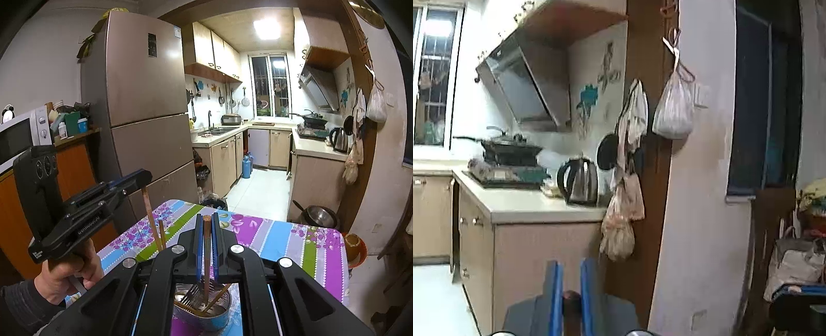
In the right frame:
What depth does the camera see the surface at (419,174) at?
It's about 92.8 inches away.
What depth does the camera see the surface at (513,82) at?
It's about 89.3 inches away.
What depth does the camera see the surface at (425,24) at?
It's about 106.4 inches away.
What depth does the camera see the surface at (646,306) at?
It's about 53.8 inches away.
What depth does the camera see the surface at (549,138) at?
It's about 89.9 inches away.
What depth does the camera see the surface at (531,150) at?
It's about 76.7 inches away.
